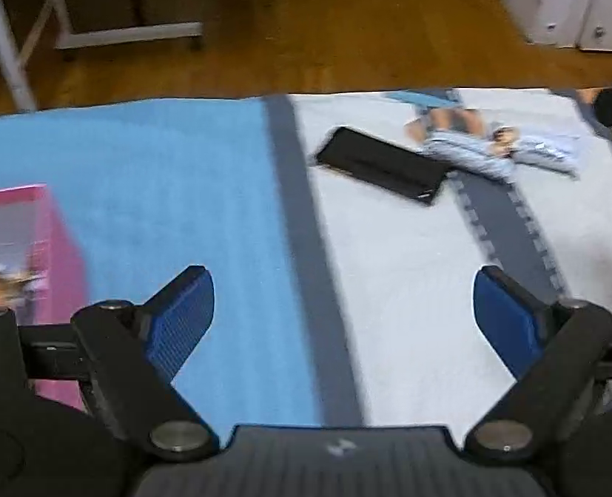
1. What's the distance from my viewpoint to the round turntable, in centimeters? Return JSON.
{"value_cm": null}
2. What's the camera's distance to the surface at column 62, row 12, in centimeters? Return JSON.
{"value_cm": 116.4}
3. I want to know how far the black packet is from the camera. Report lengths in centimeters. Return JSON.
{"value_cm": 49.7}
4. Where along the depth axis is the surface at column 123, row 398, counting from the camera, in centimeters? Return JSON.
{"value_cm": 7.5}
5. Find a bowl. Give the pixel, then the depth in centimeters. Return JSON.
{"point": null, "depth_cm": null}
